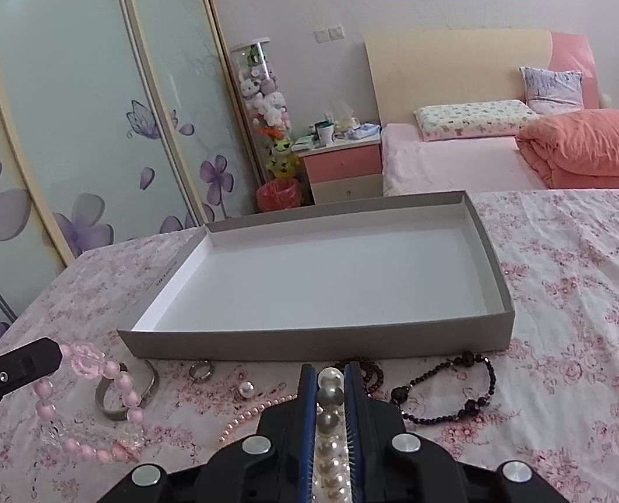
Give the pixel coordinates of the loose pearl. column 246, row 388
Do you think the spot at pixel column 470, row 484 or the spot at pixel column 253, row 50 is closer to the camera? the spot at pixel column 470, row 484
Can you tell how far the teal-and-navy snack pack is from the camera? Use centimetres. I can't tell, because I don't see any teal-and-navy snack pack.
the spot at pixel column 333, row 285 vs the spot at pixel column 180, row 67, which is further away the spot at pixel column 180, row 67
